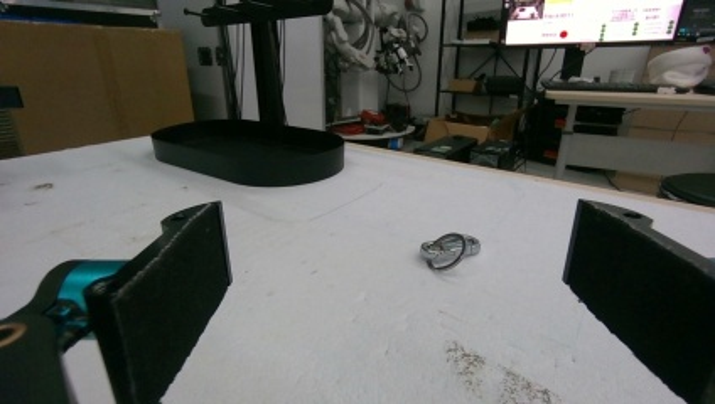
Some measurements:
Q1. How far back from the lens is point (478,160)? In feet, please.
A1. about 5.7 feet

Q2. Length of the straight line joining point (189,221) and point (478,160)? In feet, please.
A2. about 5.8 feet

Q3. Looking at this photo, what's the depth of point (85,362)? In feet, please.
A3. about 0.6 feet

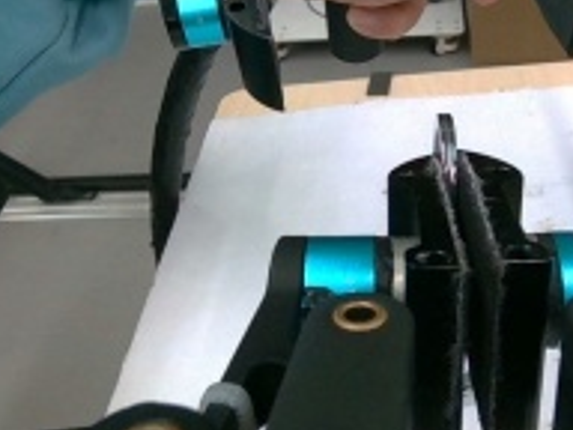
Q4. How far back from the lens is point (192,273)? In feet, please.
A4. about 1.4 feet

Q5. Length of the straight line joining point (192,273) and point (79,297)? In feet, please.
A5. about 4.0 feet

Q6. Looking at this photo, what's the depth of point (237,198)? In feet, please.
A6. about 1.5 feet

